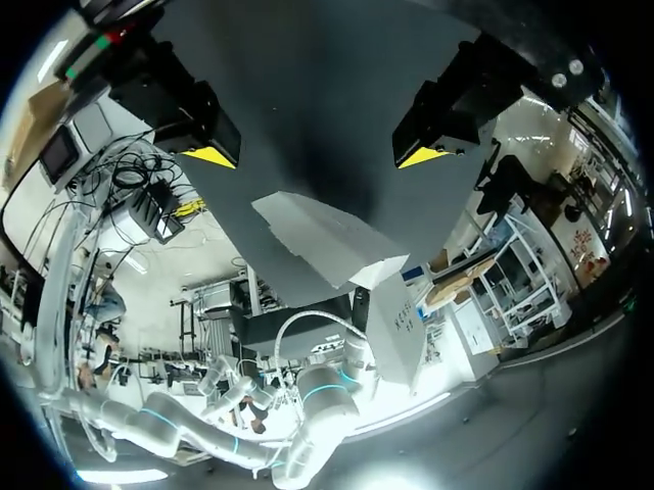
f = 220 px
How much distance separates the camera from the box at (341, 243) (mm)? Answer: 196 mm.
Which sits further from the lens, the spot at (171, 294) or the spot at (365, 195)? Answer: The spot at (171, 294).
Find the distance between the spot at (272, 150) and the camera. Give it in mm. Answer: 317 mm.
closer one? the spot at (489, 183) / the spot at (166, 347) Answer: The spot at (489, 183).
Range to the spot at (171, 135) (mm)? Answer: 62 mm.
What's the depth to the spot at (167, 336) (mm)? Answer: 2762 mm.
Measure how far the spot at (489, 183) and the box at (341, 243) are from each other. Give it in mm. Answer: 1750 mm.
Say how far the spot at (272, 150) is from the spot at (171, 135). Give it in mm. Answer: 274 mm.
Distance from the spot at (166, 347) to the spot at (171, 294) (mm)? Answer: 2790 mm.
